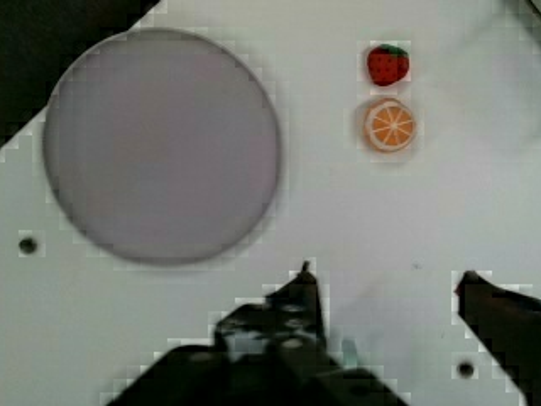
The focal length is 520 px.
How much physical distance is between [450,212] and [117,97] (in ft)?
1.196

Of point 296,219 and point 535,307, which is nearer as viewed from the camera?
point 535,307

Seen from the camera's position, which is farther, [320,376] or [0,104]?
[0,104]

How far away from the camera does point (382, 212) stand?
1.801 ft

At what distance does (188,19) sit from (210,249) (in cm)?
24.4

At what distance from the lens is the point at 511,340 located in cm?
14.4

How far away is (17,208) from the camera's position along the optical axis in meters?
0.552

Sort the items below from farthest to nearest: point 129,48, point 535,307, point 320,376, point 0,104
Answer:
point 0,104
point 129,48
point 535,307
point 320,376

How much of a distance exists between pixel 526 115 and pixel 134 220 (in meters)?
0.426

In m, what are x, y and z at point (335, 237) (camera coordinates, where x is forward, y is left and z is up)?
(0.550, -0.069, -0.037)

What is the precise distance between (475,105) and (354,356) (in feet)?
0.967

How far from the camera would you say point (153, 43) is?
0.537m

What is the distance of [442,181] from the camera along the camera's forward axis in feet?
1.797

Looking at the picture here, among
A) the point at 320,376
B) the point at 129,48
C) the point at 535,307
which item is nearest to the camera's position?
the point at 320,376

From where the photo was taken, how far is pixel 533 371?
131 millimetres

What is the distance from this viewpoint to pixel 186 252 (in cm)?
53.7

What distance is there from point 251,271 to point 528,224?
0.297 meters

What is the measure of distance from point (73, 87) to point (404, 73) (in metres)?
0.342

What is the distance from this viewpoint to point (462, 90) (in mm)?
549

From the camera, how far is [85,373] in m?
0.551

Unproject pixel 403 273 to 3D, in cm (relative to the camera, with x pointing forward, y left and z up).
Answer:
(54.7, -14.0, -7.4)

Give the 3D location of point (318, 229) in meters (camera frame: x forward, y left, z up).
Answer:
(0.550, -0.051, -0.028)
